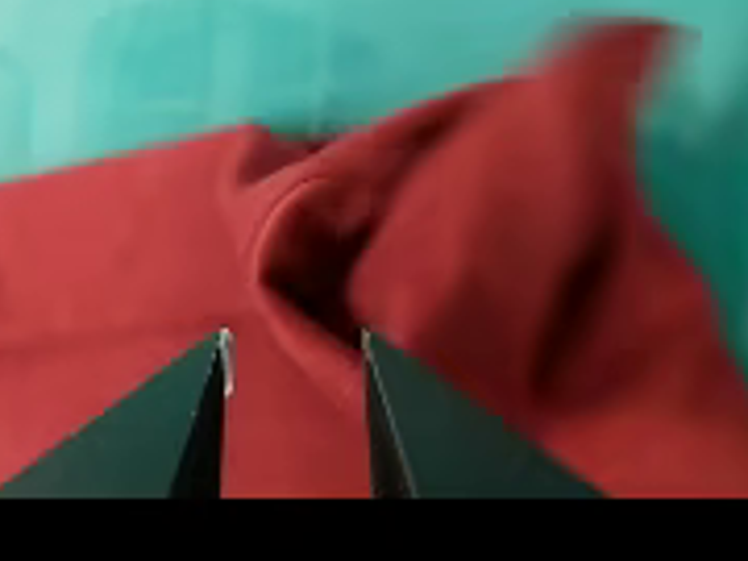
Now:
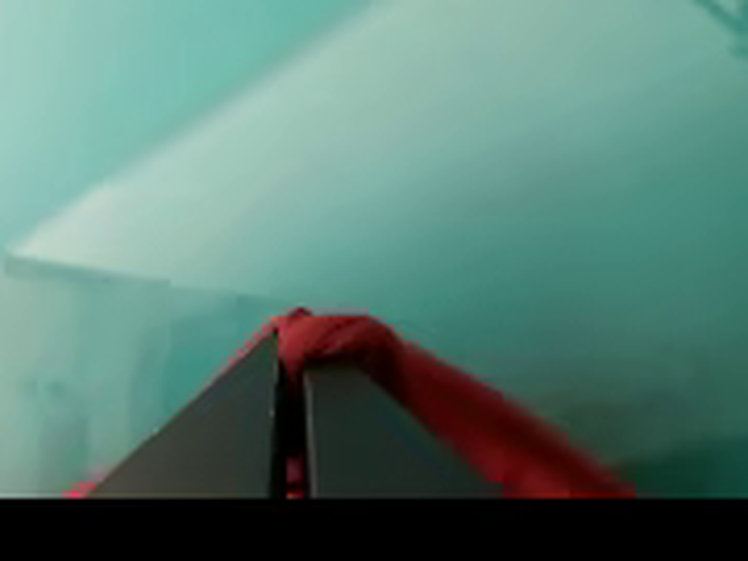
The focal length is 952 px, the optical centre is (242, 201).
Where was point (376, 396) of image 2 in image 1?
on the gripper
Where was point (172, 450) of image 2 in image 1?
on the gripper
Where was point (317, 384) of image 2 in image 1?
on the gripper
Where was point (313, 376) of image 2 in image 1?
on the gripper
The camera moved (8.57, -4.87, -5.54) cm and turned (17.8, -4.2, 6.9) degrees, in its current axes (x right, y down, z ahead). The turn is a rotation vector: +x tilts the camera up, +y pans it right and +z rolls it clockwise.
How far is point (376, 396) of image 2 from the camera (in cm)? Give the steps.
Match in image 1: it moves with the camera, so can't triangulate
Depth by eye ≈ 13.1 cm
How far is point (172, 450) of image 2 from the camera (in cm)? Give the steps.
Match in image 1: it moves with the camera, so can't triangulate
Depth by eye ≈ 11.7 cm
